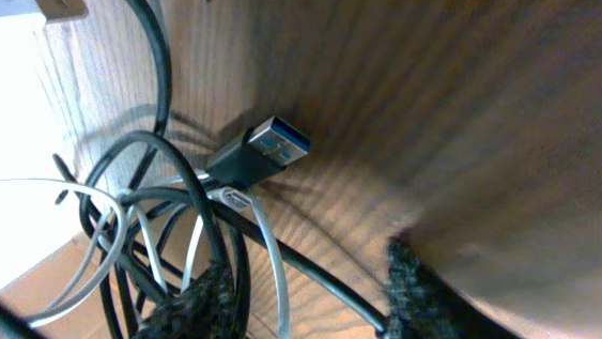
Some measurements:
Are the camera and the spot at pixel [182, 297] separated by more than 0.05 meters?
Yes.
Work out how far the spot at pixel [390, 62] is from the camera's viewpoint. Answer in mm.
Roughly 62 millimeters.
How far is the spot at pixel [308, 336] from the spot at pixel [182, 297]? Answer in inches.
4.8 inches
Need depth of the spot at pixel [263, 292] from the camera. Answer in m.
About 0.184 meters from the camera.
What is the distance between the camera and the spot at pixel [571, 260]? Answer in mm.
Close to 63 millimeters.
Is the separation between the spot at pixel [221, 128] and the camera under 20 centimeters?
Yes.
